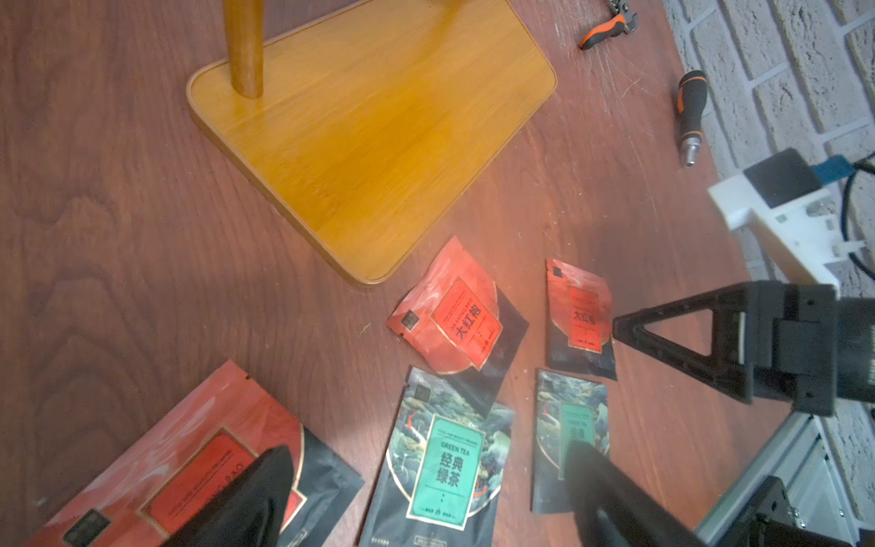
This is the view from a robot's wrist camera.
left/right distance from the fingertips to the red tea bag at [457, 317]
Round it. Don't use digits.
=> Two centimetres to the right
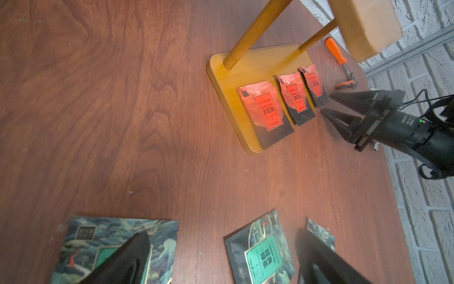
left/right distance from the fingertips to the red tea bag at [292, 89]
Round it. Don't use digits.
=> Thirteen centimetres to the right
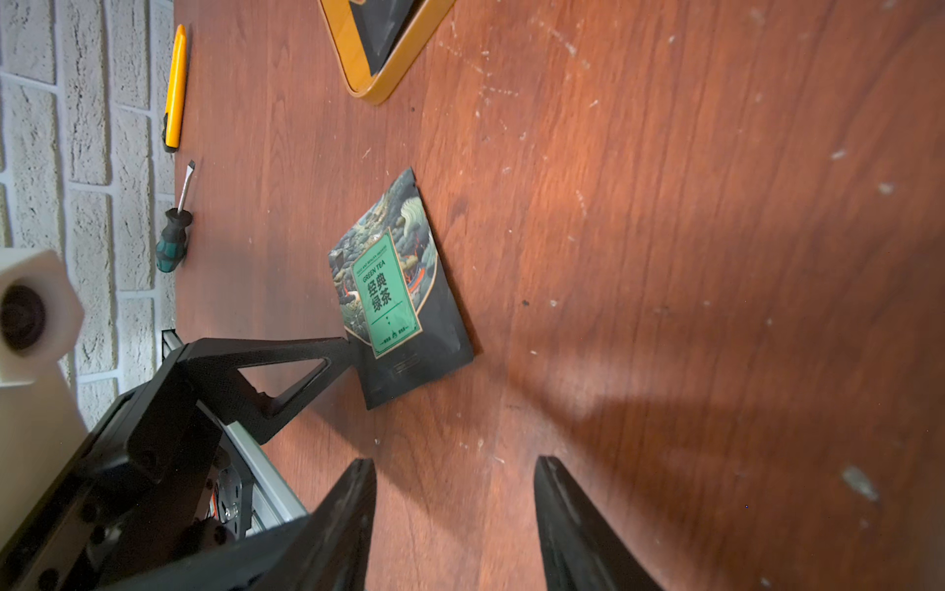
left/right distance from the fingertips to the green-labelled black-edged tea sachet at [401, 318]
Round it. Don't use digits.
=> Three centimetres to the left
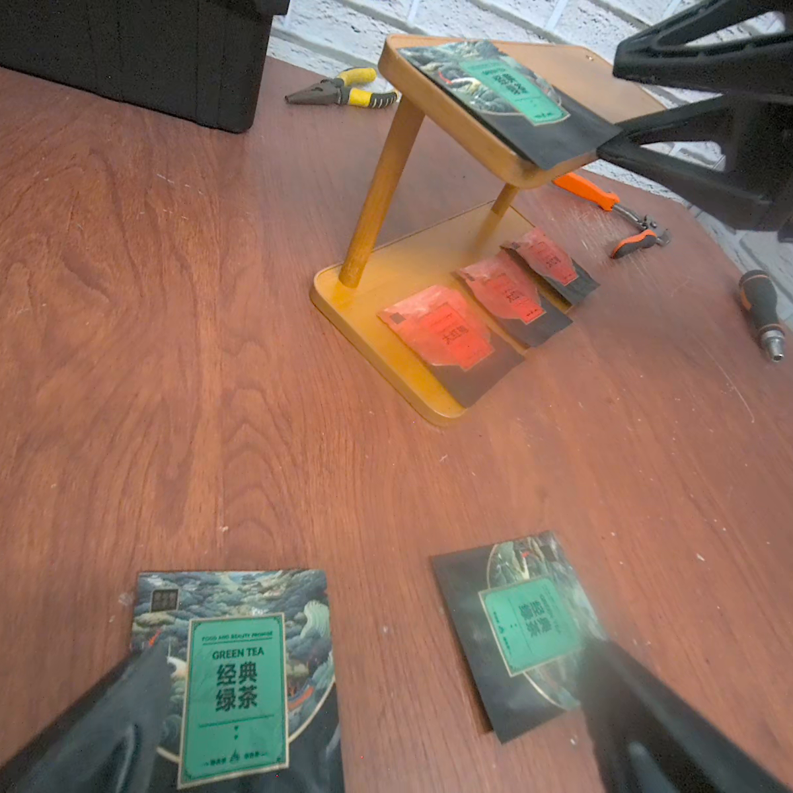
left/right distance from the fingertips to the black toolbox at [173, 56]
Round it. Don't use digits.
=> Fifteen centimetres to the left
